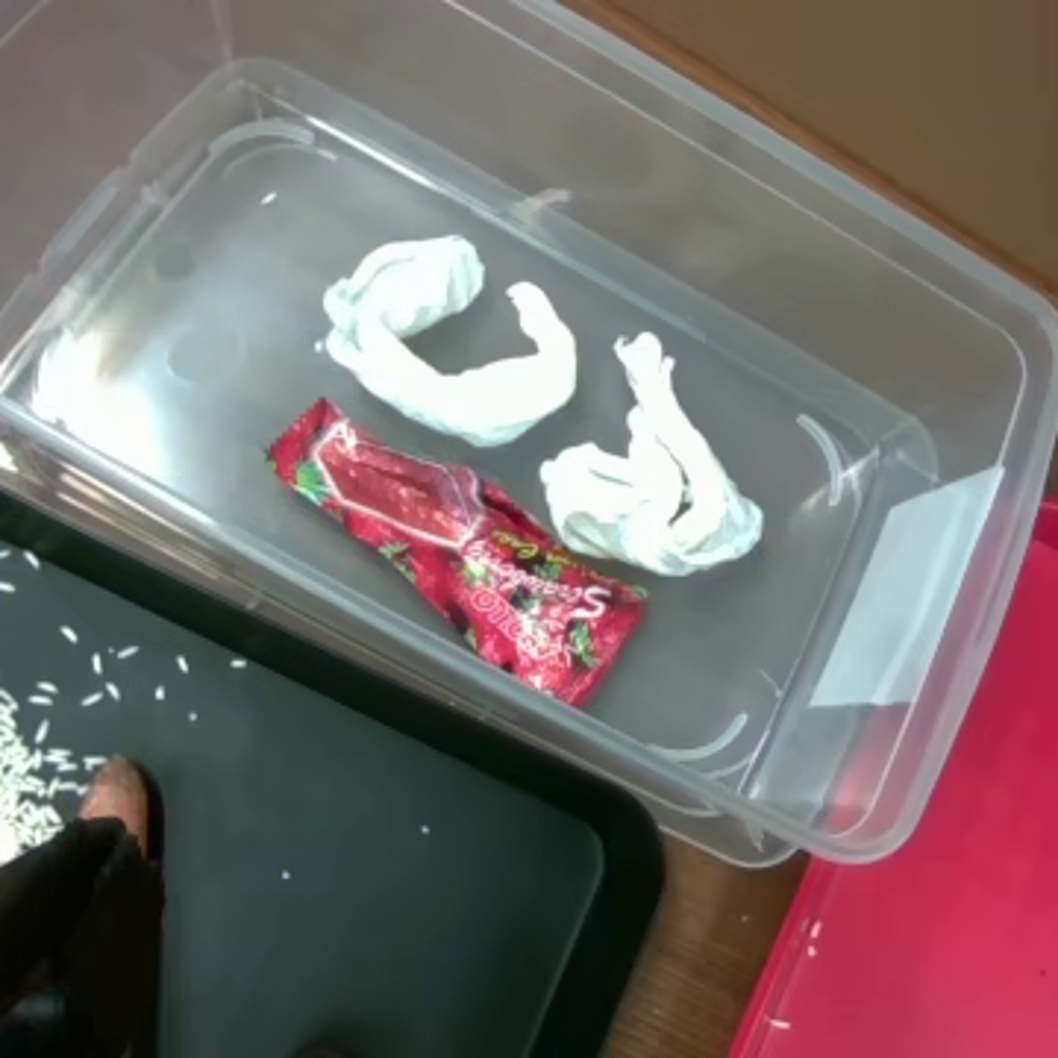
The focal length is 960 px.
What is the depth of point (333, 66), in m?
0.352
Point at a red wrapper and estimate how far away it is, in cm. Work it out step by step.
Location: (459, 551)
Edge pixels: (292, 428), (612, 662)
Size in pixels = √((612 - 292)² + (662 - 428)²) = 396 px
Actual size ≈ 13.4 cm
Distance = focal length × actual size / size in pixels = 960 × 13.4 / 396 = 32.5 cm
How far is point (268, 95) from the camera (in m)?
0.364
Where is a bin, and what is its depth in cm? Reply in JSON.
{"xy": [965, 327], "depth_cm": 31.3}
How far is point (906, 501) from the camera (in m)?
0.348
